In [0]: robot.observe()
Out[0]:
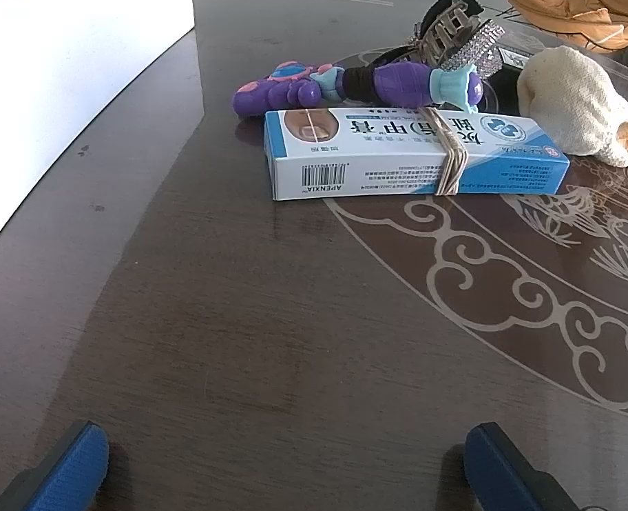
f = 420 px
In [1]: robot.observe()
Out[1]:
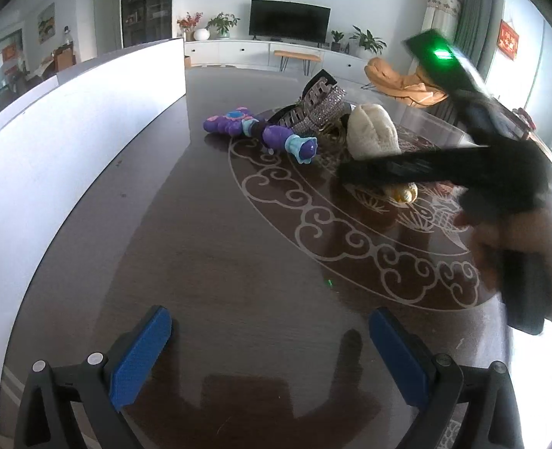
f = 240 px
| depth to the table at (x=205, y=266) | 146 millimetres |
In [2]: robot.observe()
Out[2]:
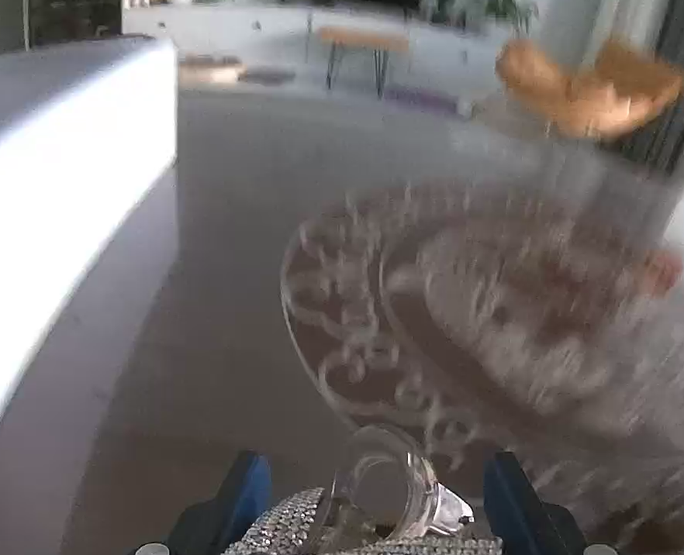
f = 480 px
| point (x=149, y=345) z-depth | 234 millimetres |
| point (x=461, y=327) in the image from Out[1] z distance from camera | 132 millimetres |
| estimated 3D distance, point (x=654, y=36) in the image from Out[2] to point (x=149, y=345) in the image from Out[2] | 3084 millimetres |
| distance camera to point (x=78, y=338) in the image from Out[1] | 96 millimetres |
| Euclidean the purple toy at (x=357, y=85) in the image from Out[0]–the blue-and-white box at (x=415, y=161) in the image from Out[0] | 62 millimetres |
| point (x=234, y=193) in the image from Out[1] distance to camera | 193 millimetres |
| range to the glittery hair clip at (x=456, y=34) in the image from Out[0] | 202 millimetres |
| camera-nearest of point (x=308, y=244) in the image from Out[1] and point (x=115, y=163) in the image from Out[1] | Point (x=308, y=244) in the image from Out[1] |
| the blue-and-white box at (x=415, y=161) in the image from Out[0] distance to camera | 182 millimetres |
